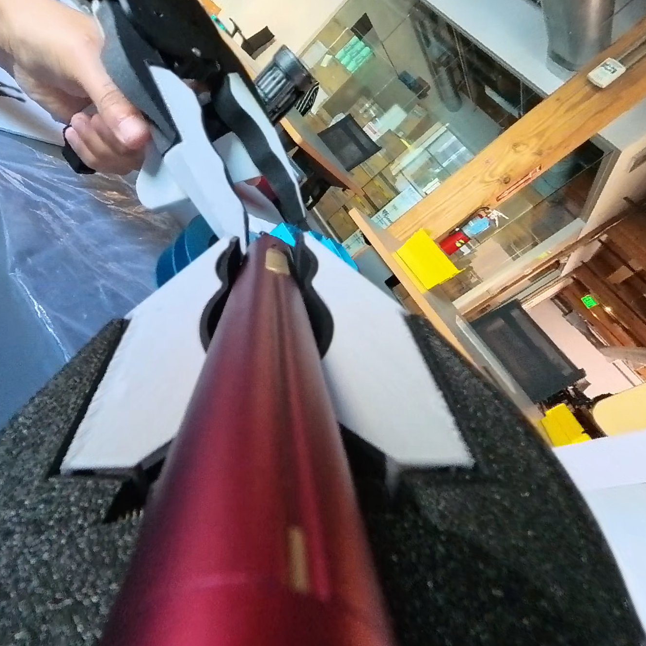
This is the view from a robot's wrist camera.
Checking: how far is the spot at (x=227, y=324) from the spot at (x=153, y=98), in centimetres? 14 centimetres
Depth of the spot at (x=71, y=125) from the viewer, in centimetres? 22 centimetres
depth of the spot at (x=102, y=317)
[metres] 0.22 metres
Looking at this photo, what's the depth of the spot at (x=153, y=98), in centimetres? 16 centimetres
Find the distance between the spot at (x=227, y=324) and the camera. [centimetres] 8 centimetres
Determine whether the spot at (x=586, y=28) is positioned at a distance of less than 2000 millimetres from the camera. no
